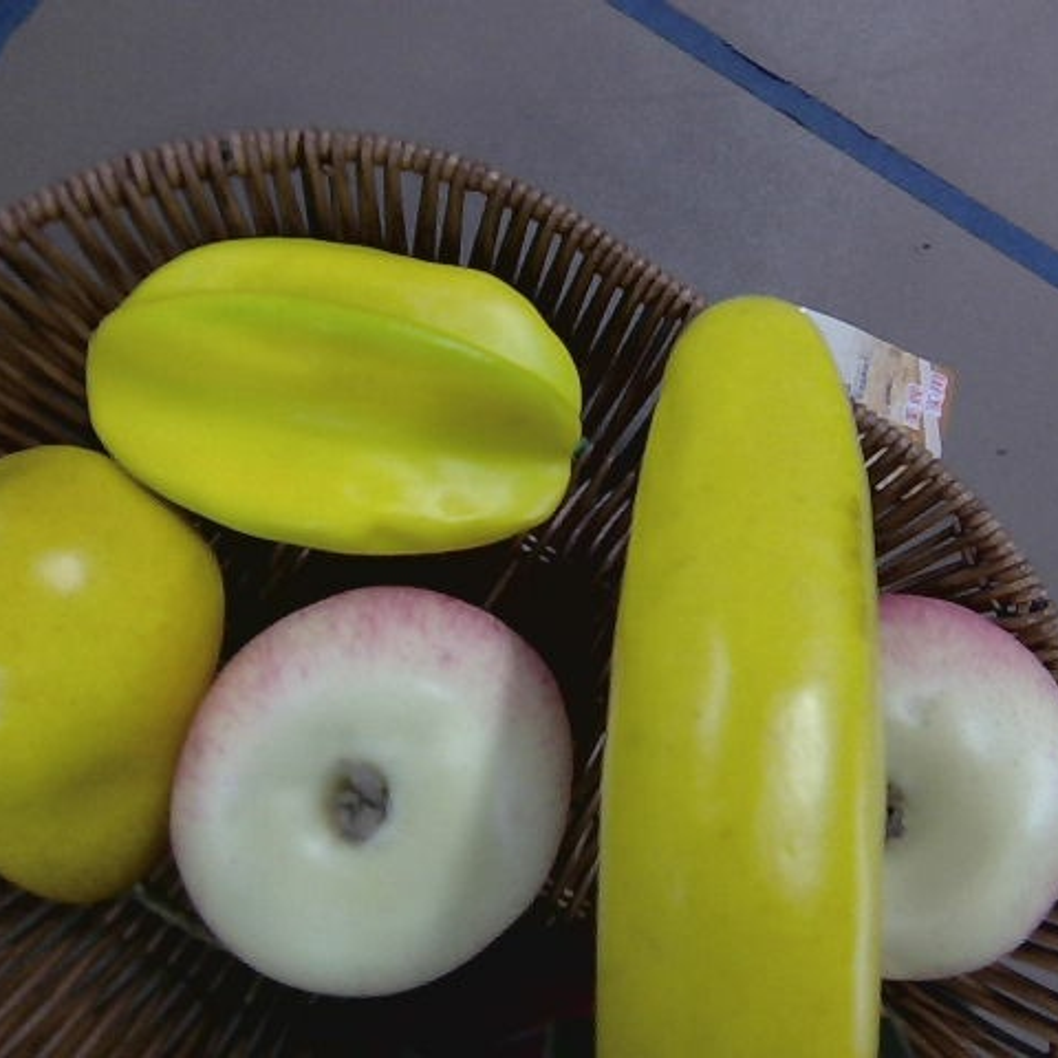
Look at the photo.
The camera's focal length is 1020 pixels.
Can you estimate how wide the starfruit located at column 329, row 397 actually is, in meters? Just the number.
0.065
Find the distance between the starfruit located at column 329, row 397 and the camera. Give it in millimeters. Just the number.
204
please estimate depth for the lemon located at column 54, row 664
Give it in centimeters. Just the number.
18.2
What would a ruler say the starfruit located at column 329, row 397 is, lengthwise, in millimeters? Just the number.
103
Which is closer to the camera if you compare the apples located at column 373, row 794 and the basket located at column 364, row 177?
apples
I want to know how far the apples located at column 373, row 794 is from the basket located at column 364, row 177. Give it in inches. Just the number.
5.4
